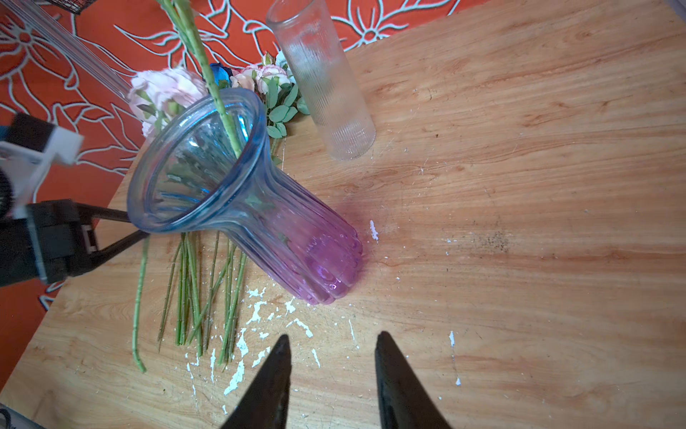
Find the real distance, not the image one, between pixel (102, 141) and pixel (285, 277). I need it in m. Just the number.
0.806
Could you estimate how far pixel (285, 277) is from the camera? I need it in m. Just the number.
0.228
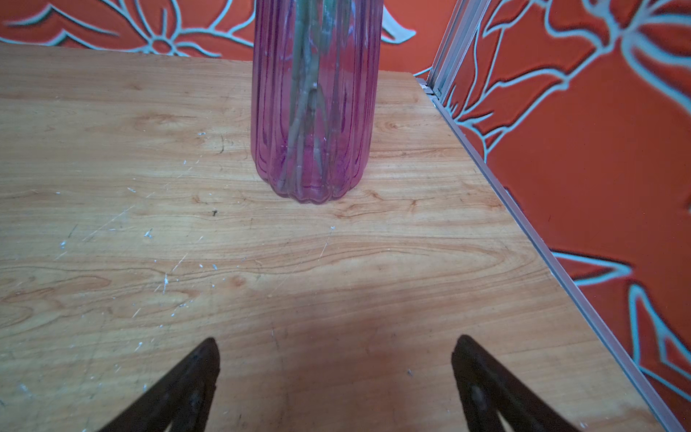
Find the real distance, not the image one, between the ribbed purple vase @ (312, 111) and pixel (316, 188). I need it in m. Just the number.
0.060
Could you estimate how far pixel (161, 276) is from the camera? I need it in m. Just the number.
0.164
